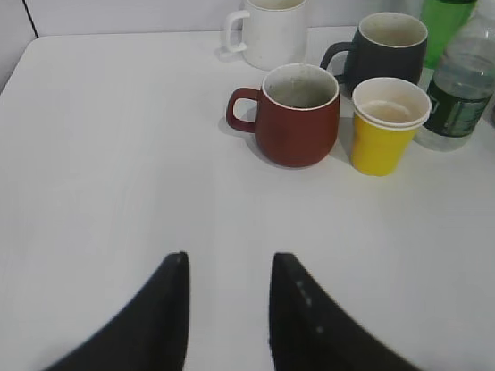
If x increases rightward in the image, is the image x of the red cup minus the image x of the bottle at 467,75 negative or positive? Negative
Would sliding the bottle at 467,75 a little rightward in the image bring it nearer to the handle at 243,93? No
